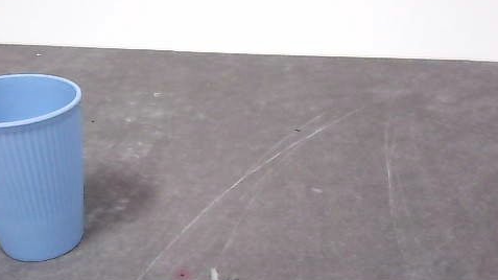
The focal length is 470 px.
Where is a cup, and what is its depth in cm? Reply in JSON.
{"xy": [23, 164], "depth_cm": 27.0}
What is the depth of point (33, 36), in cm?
74.1
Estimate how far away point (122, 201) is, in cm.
38.5
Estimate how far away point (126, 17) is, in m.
0.717
